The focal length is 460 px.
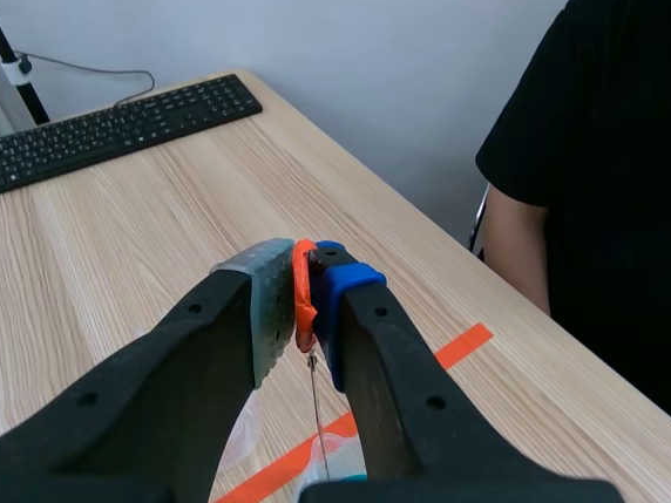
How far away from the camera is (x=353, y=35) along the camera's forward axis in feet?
2.537

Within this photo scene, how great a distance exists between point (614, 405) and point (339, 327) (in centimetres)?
40.8

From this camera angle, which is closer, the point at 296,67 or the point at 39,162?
the point at 39,162

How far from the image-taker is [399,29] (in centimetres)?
75.7

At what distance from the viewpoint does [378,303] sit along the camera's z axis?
9.4 cm

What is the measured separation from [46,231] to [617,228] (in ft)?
2.216

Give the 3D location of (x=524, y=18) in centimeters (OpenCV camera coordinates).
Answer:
(30.7, -37.9, 72.6)

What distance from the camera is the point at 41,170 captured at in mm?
624

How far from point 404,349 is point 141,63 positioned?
94.9cm

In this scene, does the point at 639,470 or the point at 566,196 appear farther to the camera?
the point at 566,196

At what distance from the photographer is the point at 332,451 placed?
0.383 metres

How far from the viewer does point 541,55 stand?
49.3 centimetres

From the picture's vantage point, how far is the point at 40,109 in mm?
756

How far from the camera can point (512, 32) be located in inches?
29.33

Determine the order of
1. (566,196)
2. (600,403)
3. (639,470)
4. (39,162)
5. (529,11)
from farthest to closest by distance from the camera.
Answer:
1. (529,11)
2. (39,162)
3. (566,196)
4. (600,403)
5. (639,470)

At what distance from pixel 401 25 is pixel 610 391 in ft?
2.050

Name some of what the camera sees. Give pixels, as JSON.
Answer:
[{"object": "orange clip", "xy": [304, 308]}]

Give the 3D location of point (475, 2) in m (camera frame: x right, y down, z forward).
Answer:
(0.223, -0.396, 0.716)
